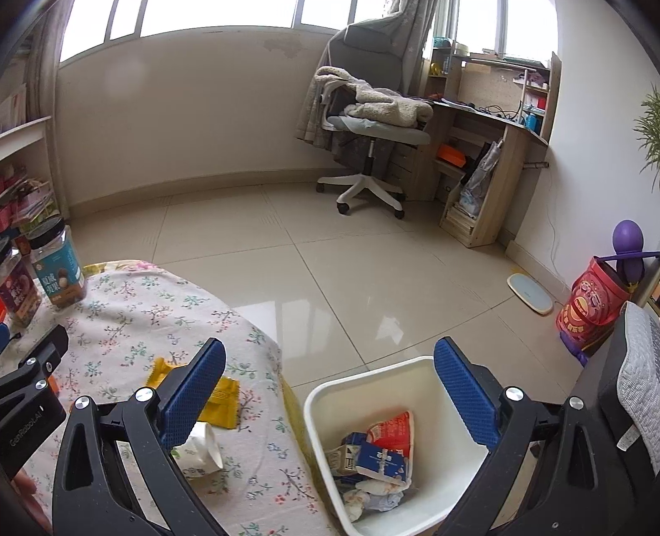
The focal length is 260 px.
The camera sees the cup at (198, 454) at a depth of 16 centimeters.
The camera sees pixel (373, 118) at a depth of 102 centimeters.
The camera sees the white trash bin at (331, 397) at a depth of 30 centimeters.
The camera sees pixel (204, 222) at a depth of 111 centimeters.
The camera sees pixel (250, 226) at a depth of 112 centimeters.
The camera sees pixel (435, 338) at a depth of 72 centimeters.
